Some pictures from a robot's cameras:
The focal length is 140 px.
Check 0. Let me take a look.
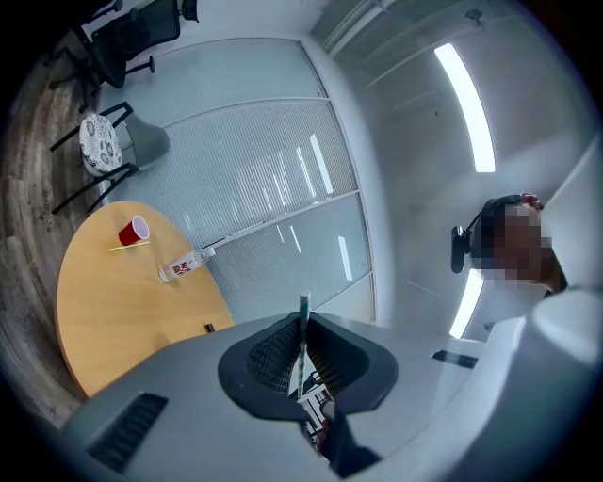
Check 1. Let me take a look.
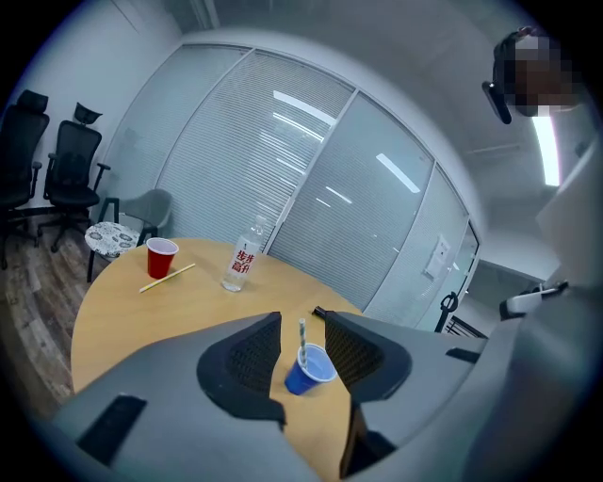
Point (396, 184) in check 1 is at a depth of 1087 millimeters.
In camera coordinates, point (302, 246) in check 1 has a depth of 1072 millimeters.
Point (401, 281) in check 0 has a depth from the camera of 2255 millimeters.
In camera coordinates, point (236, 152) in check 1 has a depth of 888 millimeters.
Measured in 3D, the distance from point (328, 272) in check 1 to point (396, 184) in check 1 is 997 millimeters.
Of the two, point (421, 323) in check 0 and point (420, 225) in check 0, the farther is point (421, 323) in check 0.
